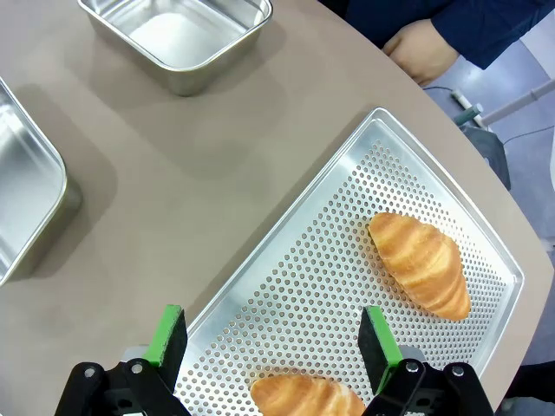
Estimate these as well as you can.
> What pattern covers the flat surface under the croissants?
It is covered with rows of small round holes.
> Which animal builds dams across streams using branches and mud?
Beavers build dams across streams using branches and mud.
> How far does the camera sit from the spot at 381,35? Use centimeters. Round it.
42
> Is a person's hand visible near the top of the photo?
Yes, a person's hand is visible near the edge of the table at the top.
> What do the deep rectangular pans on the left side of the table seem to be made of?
They seem to be made of shiny silver metal.
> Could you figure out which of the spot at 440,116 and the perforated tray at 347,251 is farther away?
spot at 440,116
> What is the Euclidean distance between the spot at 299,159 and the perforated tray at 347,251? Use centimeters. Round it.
10
